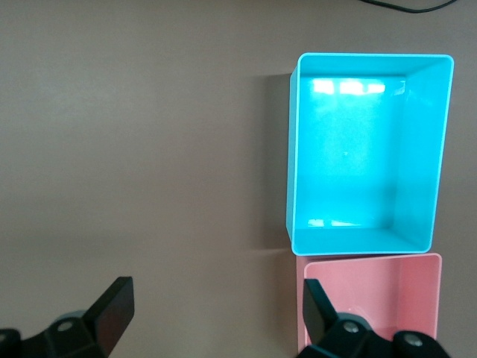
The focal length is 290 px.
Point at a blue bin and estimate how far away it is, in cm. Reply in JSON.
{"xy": [368, 112], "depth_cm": 54.2}
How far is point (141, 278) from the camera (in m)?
0.573
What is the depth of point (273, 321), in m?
0.603
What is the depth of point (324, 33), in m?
0.506
